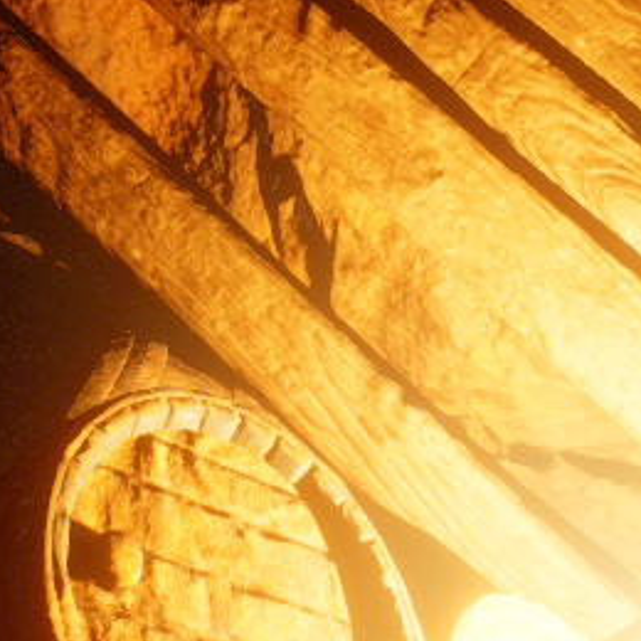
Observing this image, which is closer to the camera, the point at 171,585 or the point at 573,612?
the point at 171,585

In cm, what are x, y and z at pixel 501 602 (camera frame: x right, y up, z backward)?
(30, -44, -145)

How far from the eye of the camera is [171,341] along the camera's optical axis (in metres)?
2.60

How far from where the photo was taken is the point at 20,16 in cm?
229

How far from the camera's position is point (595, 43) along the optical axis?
1434 mm

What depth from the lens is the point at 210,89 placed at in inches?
90.4

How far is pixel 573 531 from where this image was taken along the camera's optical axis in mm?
2567

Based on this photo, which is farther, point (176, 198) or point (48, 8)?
point (48, 8)

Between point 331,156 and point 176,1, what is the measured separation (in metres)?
0.48

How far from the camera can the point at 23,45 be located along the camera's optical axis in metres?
1.76

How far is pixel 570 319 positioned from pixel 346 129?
59 centimetres

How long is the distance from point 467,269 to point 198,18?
31.0 inches

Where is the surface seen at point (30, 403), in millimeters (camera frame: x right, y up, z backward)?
(-847, -217, -2374)

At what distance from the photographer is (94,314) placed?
2.59 metres

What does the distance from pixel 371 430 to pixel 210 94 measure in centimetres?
111

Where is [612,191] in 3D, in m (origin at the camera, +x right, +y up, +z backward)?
(0.57, 0.26, -1.54)

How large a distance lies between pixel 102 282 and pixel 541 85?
5.42 feet

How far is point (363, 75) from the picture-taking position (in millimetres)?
1567

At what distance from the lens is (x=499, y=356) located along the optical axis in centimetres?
219

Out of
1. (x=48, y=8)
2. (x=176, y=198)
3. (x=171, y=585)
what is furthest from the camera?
(x=48, y=8)

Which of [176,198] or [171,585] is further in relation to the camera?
[176,198]

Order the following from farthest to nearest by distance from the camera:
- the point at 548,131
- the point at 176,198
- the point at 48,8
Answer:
the point at 48,8, the point at 176,198, the point at 548,131

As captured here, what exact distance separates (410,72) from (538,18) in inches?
18.1
